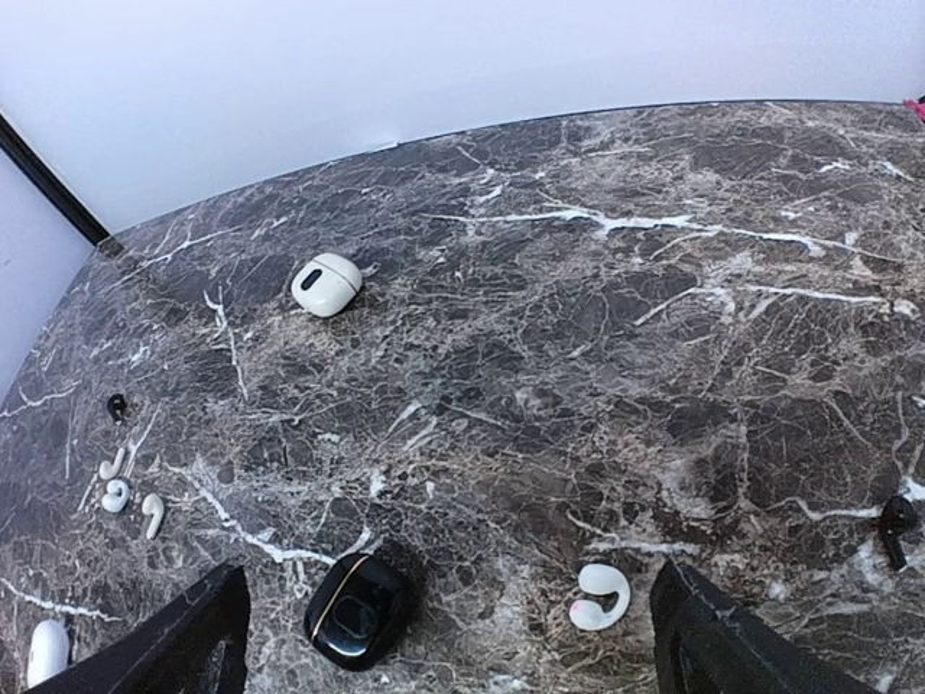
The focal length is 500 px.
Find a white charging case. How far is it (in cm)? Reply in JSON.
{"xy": [325, 285], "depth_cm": 32.6}
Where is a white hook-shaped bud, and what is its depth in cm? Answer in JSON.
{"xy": [152, 506], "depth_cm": 29.1}
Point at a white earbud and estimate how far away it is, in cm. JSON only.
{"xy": [599, 579], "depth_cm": 17.8}
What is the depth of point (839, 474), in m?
0.165
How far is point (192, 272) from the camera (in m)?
0.468
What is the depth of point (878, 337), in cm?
18.7
